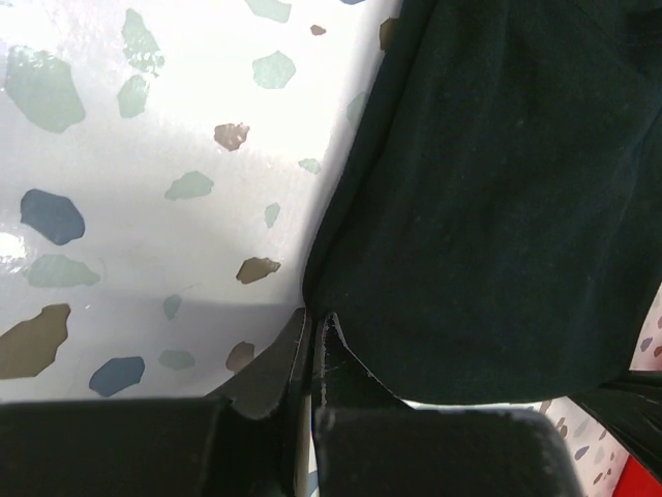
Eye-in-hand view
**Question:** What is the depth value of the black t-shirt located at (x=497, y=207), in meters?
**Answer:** 0.186 m

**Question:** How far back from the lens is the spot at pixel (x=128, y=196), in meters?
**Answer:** 0.112 m

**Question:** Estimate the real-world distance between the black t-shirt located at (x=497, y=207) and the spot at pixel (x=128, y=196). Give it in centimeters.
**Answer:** 15.2 cm

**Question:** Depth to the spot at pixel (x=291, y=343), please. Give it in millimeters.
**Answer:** 107 mm

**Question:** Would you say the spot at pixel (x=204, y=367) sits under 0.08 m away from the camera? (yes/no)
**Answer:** no

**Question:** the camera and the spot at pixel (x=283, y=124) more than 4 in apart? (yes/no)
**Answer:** yes

